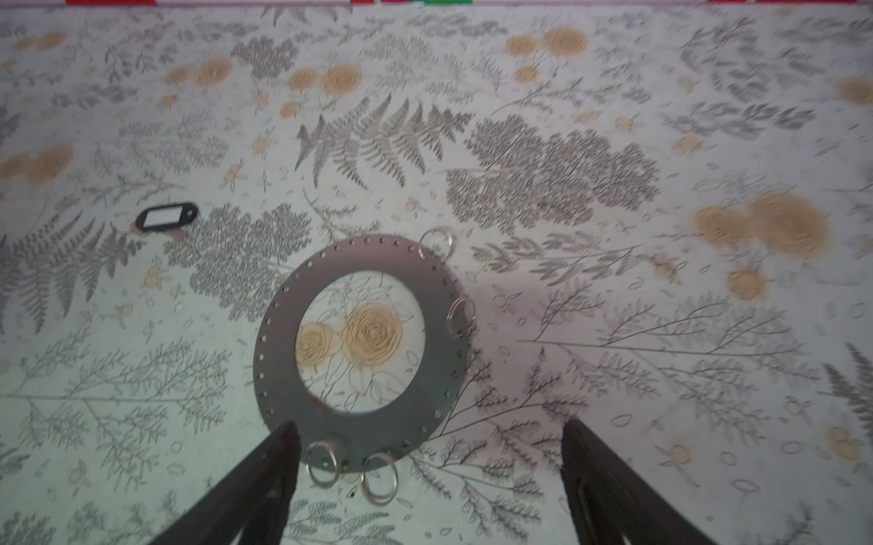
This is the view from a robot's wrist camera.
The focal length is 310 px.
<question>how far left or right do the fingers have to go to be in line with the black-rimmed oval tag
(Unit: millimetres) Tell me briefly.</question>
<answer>Best guess: 219 mm to the left.</answer>
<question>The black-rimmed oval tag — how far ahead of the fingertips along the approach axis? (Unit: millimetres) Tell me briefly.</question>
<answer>178 mm or so.</answer>
